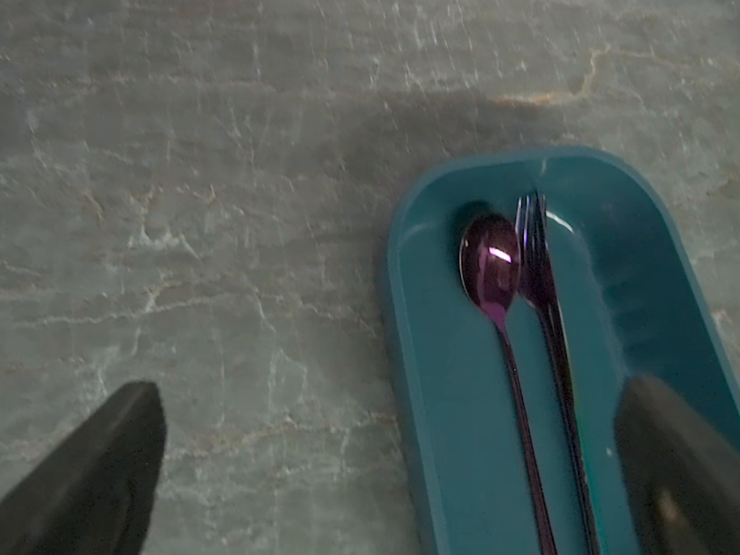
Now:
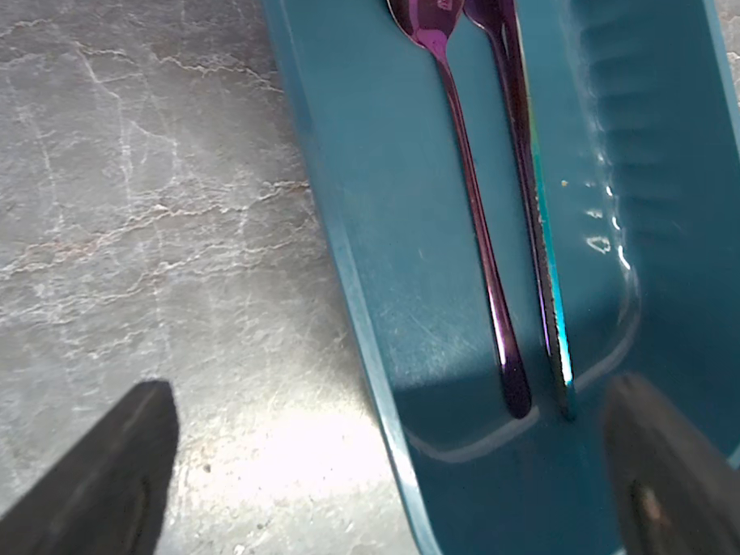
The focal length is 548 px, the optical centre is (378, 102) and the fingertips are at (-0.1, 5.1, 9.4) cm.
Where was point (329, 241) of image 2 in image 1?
[413, 463]
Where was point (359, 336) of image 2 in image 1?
[438, 548]
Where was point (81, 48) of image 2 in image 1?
[257, 292]
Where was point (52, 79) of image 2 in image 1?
[236, 312]
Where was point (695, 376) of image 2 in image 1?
out of view
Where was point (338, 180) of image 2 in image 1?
[419, 417]
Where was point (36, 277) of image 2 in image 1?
[198, 462]
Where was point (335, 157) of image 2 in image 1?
[418, 396]
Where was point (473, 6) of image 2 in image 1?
[525, 288]
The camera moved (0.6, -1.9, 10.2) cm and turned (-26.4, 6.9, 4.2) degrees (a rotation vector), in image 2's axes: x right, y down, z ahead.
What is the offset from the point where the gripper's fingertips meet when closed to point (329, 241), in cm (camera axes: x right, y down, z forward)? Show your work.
Same point in image 1: (413, 463)
Lens distortion: small, but non-square pixels can throw off triangulation
Depth by eye ≈ 15.3 cm
Right of the camera ≈ -1.4 cm
Down from the camera ≈ 3.6 cm
From the fingertips = (right, down, depth) − fingertips = (-1.4, 3.6, 15.3) − (-0.1, 5.1, 9.4) = (-1.3, -1.5, 5.9) cm
Between the fingers? no
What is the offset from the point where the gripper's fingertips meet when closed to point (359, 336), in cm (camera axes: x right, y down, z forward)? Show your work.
Same point in image 1: (438, 548)
Lens distortion: small, but non-square pixels can throw off triangulation
Depth by eye ≈ 15.3 cm
Right of the camera ≈ -0.6 cm
Down from the camera ≈ 6.1 cm
From the fingertips = (right, down, depth) − fingertips = (-0.6, 6.1, 15.3) − (-0.1, 5.1, 9.4) = (-0.5, 1.0, 5.9) cm
Between the fingers? no
